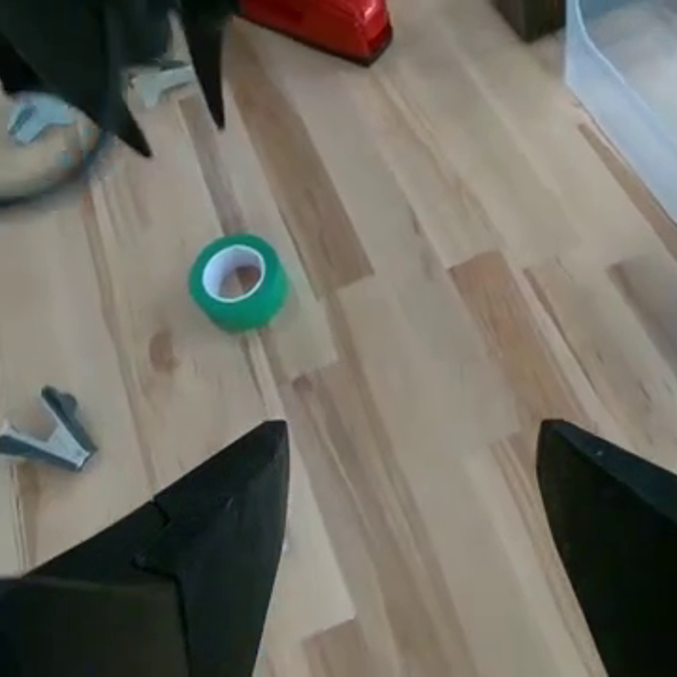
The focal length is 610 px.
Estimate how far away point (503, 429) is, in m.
0.362
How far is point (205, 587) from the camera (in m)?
0.065
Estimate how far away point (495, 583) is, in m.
0.329
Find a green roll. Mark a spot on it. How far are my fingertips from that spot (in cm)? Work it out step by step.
Where the fingertips would meet: pixel (423, 442), depth: about 10.9 cm
Green roll: pixel (243, 313), depth: about 39.8 cm
Forward = object depth - fingertip depth = 39.8 - 10.9 = 28.9 cm
Right of the fingertips: about -9.0 cm
Down from the fingertips: about -3.6 cm
Distance = sqrt(forward^2 + right^2 + down^2) = sqrt(28.9^2 + (-9.0)^2 + (-3.6)^2) = 30.5 cm
